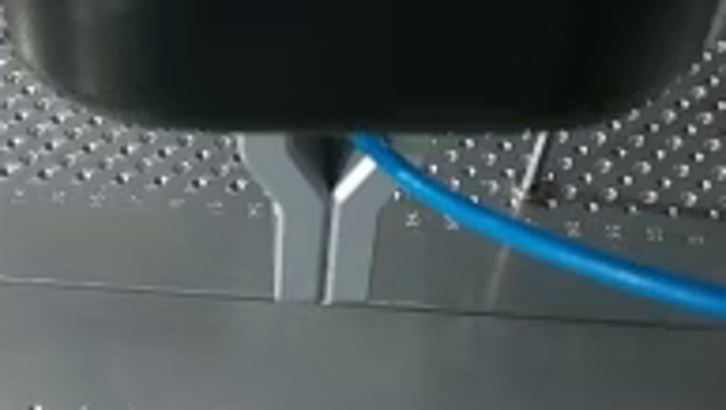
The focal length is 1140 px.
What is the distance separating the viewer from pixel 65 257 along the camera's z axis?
1.776ft

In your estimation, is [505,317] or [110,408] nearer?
[110,408]

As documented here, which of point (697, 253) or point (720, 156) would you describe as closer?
point (697, 253)

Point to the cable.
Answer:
(637, 276)

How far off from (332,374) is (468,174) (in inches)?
5.78

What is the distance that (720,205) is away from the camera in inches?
23.95

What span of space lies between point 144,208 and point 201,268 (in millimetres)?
48

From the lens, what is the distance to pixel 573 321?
0.551 meters

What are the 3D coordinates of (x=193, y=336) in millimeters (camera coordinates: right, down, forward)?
(-77, 61, 519)

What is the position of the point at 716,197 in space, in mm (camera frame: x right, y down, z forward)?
(180, -4, 612)

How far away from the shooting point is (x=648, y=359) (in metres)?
0.540

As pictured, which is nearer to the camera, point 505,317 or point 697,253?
point 505,317

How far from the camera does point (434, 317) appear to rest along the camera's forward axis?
1.778ft

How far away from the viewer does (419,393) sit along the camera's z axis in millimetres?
513

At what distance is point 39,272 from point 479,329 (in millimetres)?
210

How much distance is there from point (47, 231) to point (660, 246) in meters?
0.304

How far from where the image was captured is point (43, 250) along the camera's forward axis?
1.779ft

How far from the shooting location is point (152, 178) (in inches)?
22.85
